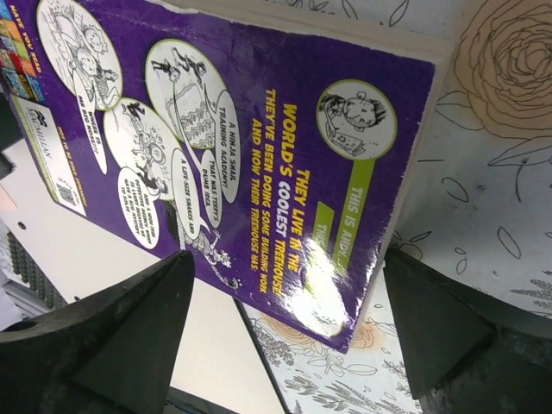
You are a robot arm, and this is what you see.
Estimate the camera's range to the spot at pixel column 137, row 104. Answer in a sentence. In this image, the depth of the spot at pixel column 137, row 104 is roughly 14.4 cm.
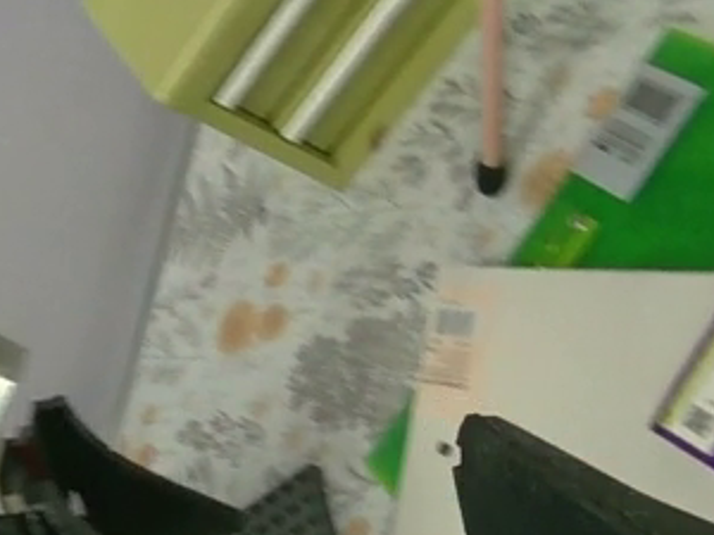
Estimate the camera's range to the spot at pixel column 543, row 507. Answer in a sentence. In this image, the depth of the spot at pixel column 543, row 507 is roughly 11.9 cm.
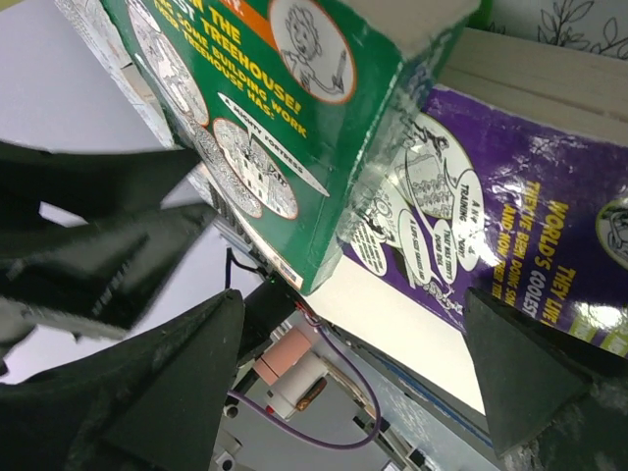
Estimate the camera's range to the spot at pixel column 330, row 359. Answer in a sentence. In this image, the depth of the spot at pixel column 330, row 359 is roughly 93.2 cm.
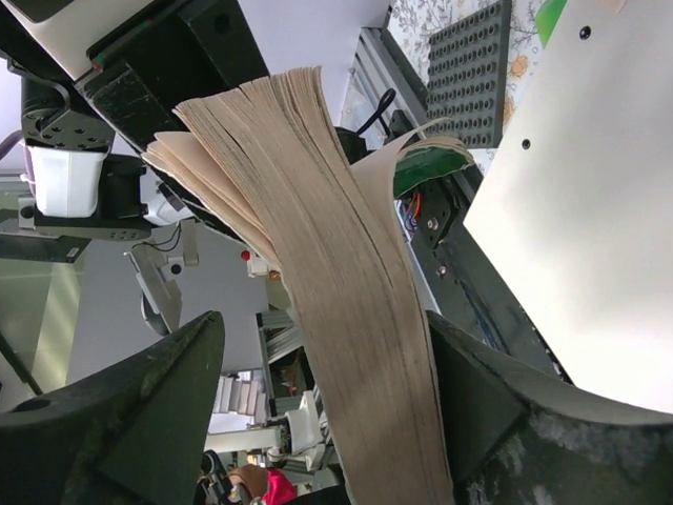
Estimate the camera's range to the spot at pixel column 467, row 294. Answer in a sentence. In this image, the depth of the spot at pixel column 467, row 294 is roughly 48.8 cm.
